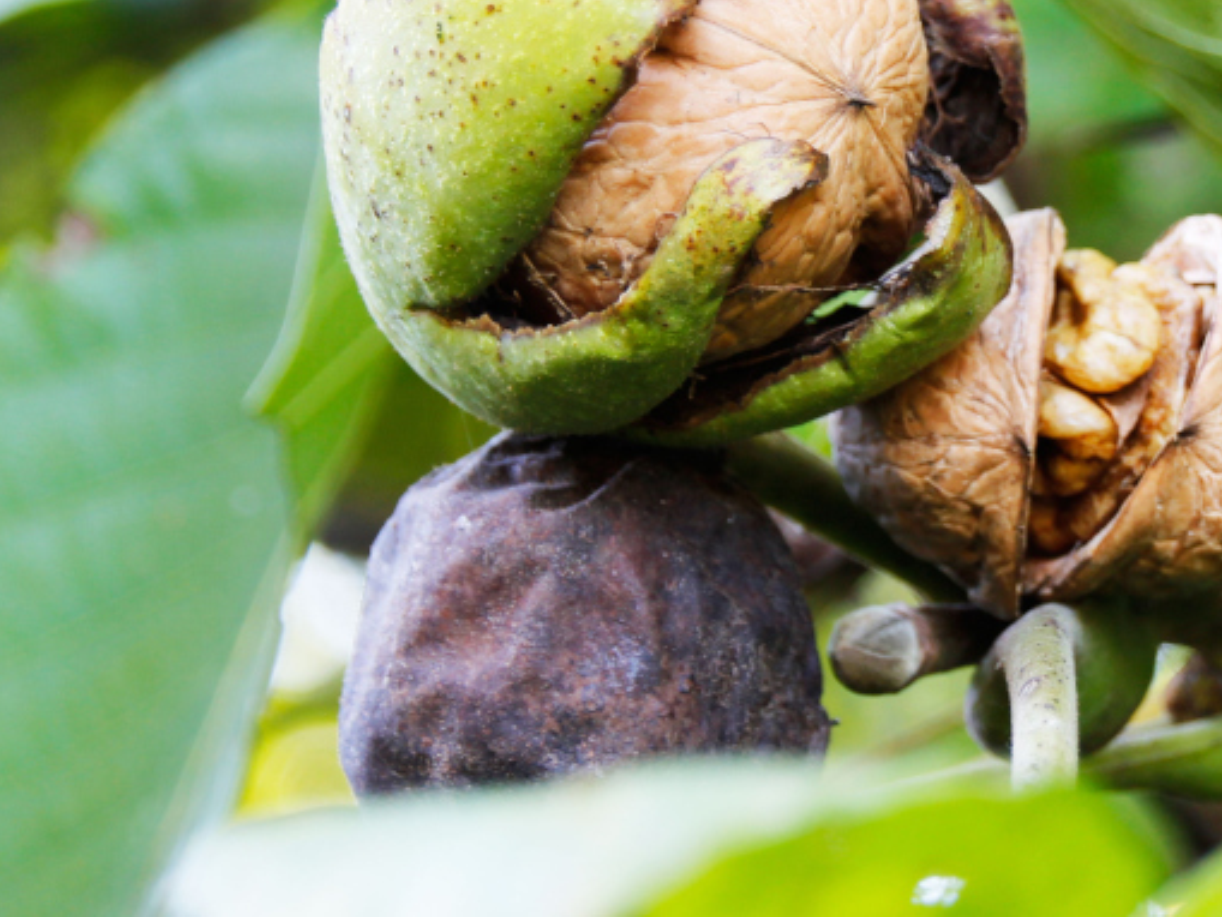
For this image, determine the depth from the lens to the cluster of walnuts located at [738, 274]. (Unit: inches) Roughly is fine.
7 inches

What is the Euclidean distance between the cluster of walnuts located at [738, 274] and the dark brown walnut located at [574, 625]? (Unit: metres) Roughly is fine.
0.03 metres

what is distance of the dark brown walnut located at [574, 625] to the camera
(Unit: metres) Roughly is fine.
0.18 metres

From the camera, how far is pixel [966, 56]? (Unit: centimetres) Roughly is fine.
20 centimetres

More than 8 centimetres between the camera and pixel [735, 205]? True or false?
true

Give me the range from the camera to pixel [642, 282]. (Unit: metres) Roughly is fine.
0.17 metres

